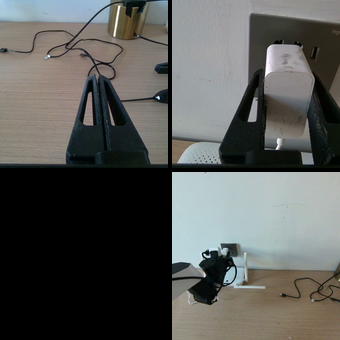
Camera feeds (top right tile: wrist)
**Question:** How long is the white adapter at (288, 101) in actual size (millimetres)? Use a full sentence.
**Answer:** Physically, the white adapter at (288, 101) is about 69 mm in length.

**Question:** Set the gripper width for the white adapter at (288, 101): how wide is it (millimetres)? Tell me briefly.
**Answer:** Edge to edge, the white adapter at (288, 101) spans 28 mm.

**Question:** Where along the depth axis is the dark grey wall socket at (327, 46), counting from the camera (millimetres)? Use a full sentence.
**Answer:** From the look of it, the dark grey wall socket at (327, 46) is 143 mm from the camera.

